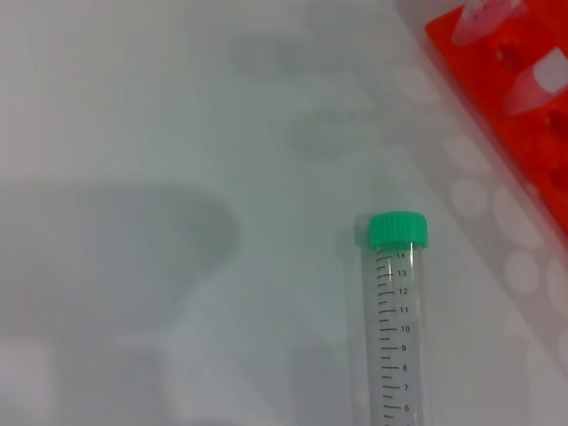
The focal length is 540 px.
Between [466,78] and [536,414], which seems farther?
[466,78]

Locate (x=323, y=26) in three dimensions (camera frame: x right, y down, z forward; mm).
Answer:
(19, -78, 225)

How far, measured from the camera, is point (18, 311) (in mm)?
166

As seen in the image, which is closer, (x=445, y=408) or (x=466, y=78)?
(x=445, y=408)

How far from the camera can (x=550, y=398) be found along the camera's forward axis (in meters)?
0.206

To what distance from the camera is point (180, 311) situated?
0.587 ft

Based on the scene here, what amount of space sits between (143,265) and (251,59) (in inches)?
3.56

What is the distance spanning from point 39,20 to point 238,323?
12.7cm

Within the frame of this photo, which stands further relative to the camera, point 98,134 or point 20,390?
point 98,134

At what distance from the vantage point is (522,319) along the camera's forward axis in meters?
0.213

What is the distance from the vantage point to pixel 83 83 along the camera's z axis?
0.191 metres

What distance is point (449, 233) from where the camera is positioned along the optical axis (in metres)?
0.214

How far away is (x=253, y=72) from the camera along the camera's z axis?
210 millimetres

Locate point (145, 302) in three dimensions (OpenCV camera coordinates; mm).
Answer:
(-43, 28, 177)

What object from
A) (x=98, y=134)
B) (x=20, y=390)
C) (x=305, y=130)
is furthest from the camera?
(x=305, y=130)

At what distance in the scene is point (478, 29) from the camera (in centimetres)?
21.8

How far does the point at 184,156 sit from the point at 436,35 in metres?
0.118

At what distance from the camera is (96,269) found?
17.6 cm

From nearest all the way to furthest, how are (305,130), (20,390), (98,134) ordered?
(20,390)
(98,134)
(305,130)

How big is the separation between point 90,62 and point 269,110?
6.6 centimetres

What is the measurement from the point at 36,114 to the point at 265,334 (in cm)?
10.7

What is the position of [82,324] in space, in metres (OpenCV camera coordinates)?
(-0.061, 0.034, 0.170)
